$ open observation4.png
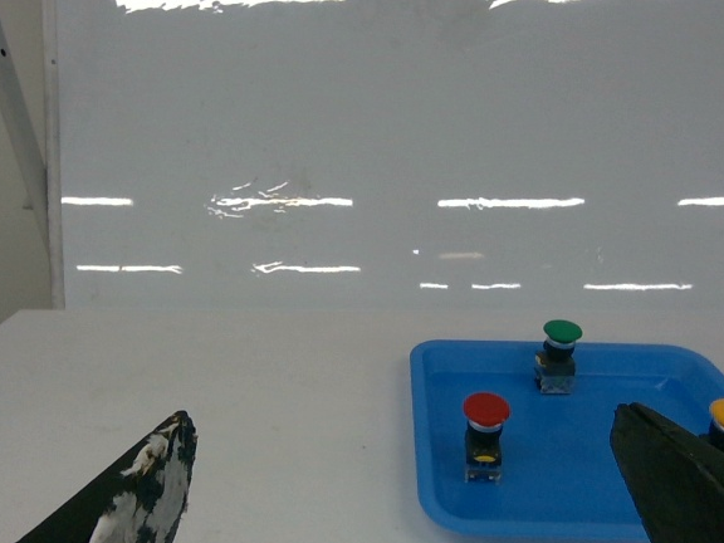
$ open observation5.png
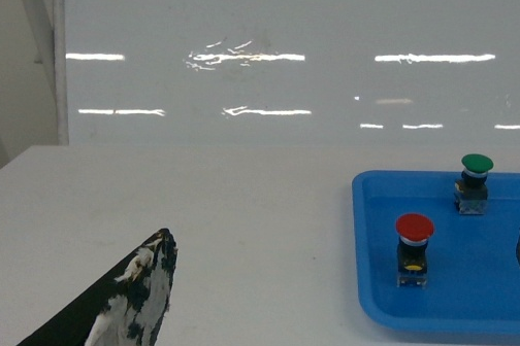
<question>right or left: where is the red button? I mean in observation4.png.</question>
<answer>right</answer>
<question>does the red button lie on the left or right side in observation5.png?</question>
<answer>right</answer>
